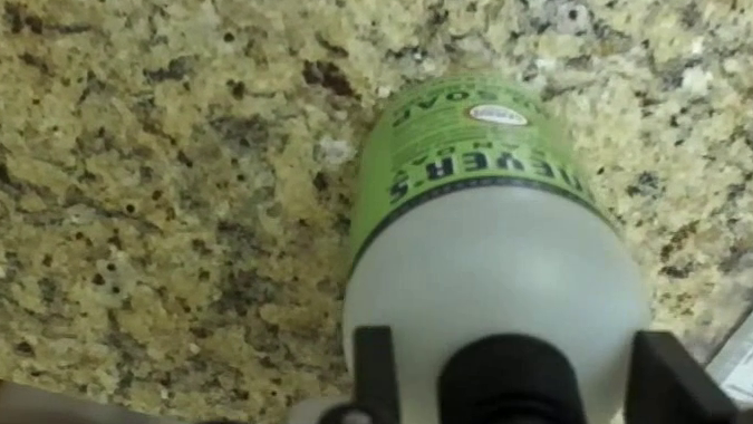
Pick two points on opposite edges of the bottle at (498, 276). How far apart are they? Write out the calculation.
True size ≈ 6.5 cm
Endpoints: (351, 258), (648, 296)
Size in pixels = √((648 - 351)² + (296 - 258)²) = 299 px
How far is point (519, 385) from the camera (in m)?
0.146
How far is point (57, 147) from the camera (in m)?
0.280
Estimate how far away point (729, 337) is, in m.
0.307
